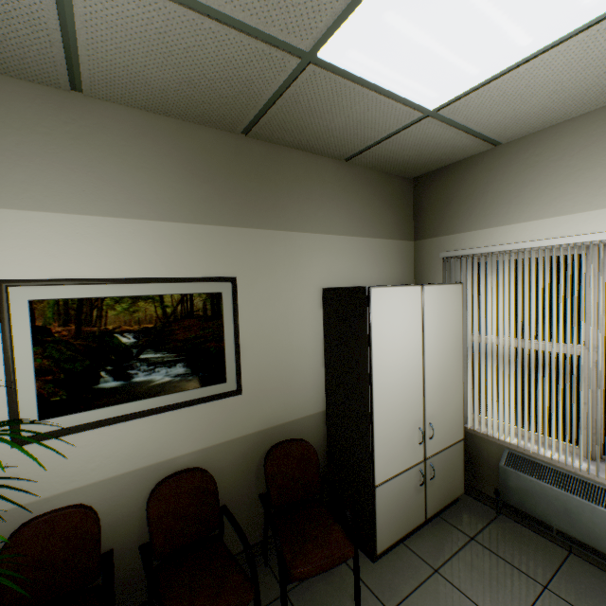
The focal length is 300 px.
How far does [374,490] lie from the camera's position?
7.37 feet

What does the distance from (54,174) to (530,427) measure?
3721mm

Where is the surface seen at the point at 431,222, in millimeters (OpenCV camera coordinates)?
(1360, -848, 3211)

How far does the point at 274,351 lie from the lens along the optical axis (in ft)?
8.14

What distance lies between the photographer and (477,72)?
5.51ft

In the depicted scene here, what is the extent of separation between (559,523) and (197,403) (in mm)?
2878

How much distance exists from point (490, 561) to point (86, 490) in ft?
9.48

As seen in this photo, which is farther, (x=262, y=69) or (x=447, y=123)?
(x=447, y=123)

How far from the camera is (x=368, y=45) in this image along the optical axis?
1.47 m

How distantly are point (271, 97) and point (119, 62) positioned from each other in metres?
0.80

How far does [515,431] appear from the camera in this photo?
275cm

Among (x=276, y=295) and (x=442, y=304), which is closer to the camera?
(x=276, y=295)

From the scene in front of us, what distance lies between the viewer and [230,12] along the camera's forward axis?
49.8 inches

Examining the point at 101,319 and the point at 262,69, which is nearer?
the point at 262,69

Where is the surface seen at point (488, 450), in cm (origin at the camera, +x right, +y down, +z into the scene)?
(175, 139, 286)

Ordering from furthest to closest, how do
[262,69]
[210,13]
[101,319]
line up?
[101,319] > [262,69] > [210,13]

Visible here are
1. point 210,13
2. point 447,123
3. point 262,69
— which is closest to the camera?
point 210,13

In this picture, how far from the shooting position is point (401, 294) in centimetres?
235

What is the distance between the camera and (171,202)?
80.0 inches

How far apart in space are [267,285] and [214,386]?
863 mm

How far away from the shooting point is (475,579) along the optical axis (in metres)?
2.17

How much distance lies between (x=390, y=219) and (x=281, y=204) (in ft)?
4.30

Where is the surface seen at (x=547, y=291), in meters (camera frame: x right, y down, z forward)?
(1.91, -0.09, 2.36)
